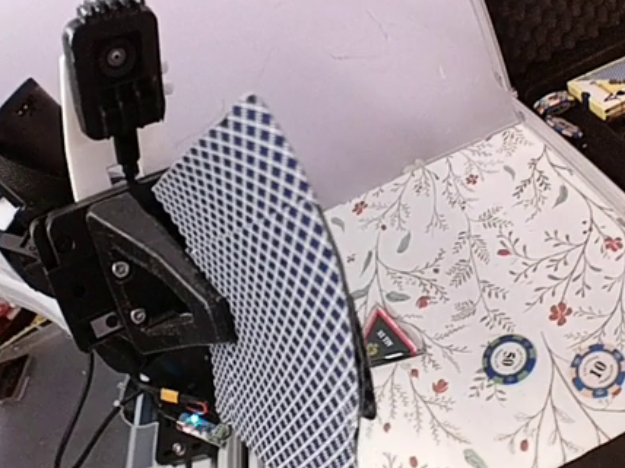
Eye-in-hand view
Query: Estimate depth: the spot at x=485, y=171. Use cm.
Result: About 46.9 centimeters from the camera.
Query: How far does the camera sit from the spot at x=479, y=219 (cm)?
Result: That's 43.5 centimeters.
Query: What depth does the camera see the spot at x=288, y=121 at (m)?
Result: 0.549 meters.
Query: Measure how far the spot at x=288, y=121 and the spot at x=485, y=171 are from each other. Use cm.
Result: I get 22.3 centimeters.
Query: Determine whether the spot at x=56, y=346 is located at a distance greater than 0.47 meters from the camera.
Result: Yes
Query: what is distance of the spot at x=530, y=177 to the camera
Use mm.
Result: 434 millimeters, roughly.
